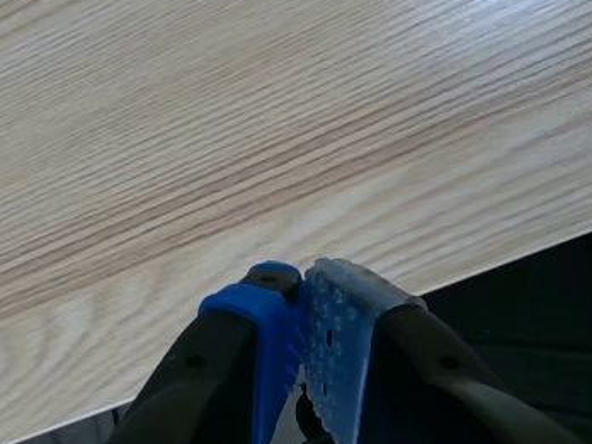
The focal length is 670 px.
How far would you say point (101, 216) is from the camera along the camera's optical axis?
0.20 metres

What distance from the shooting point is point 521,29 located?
0.19m

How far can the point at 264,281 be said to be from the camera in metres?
0.12

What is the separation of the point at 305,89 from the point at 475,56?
0.05 meters

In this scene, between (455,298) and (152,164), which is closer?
(152,164)

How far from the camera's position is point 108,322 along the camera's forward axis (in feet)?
0.64

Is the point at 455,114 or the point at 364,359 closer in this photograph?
the point at 364,359

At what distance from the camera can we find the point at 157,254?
19.4 centimetres

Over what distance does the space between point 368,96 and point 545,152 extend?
1.93 inches

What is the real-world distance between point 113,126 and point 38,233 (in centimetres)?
4.0

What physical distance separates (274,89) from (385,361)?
0.372 feet

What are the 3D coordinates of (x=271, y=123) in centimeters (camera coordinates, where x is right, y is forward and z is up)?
(-0.7, 19.4, 2.8)

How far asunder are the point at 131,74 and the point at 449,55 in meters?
0.09

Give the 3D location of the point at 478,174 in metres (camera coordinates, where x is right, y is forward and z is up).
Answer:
(0.048, 0.183, 0.012)

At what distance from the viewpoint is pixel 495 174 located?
18.2 cm

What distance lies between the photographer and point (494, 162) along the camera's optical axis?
0.599 ft

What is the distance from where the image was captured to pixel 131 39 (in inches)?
8.01

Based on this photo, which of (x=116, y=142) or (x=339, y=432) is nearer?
(x=339, y=432)

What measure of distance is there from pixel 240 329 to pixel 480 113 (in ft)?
0.37

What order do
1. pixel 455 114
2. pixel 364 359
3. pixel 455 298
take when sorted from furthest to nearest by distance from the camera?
pixel 455 298 > pixel 455 114 > pixel 364 359

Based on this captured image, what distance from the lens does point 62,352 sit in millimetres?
196

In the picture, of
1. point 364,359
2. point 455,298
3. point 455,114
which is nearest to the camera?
point 364,359

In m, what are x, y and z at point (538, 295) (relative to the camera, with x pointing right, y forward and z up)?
(0.136, 0.384, -0.042)
